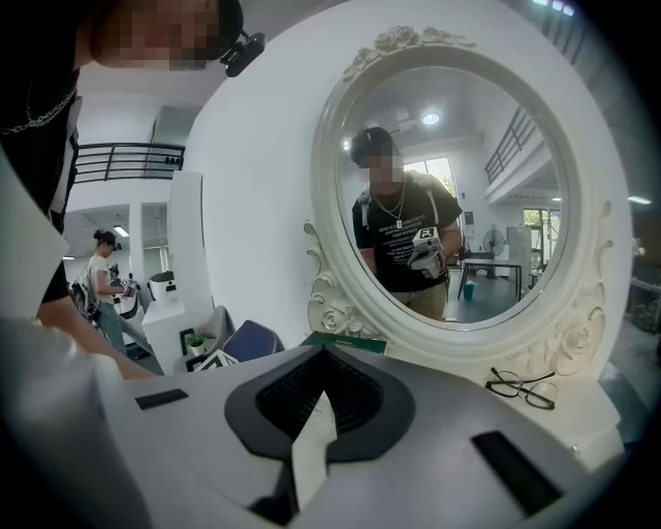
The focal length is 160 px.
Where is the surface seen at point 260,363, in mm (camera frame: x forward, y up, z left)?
(79, -57, 39)

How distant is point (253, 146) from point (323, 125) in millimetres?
386

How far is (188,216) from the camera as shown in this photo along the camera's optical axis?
37.36 inches

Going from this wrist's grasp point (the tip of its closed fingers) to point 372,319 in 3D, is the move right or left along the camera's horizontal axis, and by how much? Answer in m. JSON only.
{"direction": "right", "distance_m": 0.092}

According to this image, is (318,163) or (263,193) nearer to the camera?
(318,163)

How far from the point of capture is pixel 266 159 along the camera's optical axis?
1.465ft

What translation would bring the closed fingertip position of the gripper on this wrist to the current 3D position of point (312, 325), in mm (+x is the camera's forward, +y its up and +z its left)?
(283, -101, 34)

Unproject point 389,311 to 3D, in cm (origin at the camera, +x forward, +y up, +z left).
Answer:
(27.1, -8.3, -11.4)

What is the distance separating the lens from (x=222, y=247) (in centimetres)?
77.0

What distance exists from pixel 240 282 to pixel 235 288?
0.268 ft

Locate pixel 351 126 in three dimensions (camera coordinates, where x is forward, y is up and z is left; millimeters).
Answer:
(271, 306, -52)

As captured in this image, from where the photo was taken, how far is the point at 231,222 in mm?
652

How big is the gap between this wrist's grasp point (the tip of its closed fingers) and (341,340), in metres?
0.228

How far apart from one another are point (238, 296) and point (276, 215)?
0.509m

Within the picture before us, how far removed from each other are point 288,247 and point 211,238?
2.695 ft

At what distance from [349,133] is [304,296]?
42.1 cm

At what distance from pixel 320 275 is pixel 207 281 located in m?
1.216

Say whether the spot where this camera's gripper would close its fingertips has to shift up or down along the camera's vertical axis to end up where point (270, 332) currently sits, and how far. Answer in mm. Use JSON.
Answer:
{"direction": "down", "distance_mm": 222}

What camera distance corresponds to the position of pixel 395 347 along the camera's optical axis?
0.265 meters

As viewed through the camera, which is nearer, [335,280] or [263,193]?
[335,280]

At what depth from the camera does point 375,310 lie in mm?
279

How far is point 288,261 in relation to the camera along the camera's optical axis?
449 millimetres

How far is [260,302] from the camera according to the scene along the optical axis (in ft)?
1.937

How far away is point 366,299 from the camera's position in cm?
28.7

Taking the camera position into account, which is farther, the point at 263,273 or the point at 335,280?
the point at 263,273

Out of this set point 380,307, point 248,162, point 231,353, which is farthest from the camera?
point 231,353

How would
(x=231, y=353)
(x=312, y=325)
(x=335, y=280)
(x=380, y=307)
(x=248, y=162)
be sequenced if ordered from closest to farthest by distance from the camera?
(x=380, y=307) < (x=335, y=280) < (x=312, y=325) < (x=248, y=162) < (x=231, y=353)
